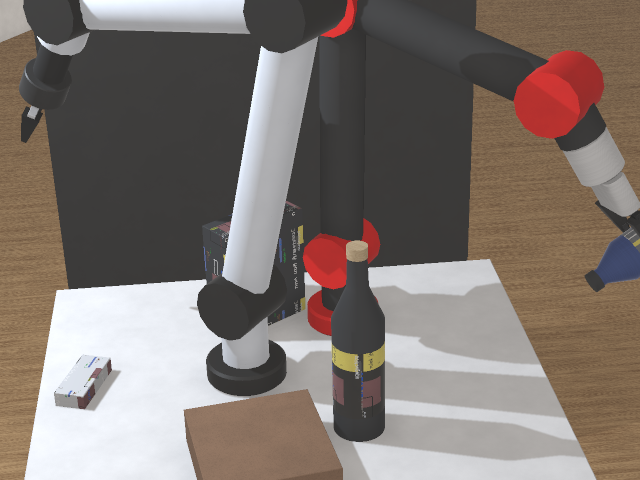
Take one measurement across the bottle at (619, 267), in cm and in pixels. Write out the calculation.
Physical span ≈ 5.3 cm
Opposite edges: (606, 249), (628, 280)
Apparent span = √((628 − 606)² + (280 − 249)²) = 38 px
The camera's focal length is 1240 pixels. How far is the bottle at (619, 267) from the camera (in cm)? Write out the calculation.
Distance = focal length × physical span / apparent span = 1240 × 5.3 / 38 = 172.9 cm
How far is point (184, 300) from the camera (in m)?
2.166
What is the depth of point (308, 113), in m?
2.351
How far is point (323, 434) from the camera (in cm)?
171.3
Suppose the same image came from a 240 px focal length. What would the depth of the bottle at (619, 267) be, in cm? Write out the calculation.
Distance = focal length × physical span / apparent span = 240 × 5.3 / 38 = 33.5 cm
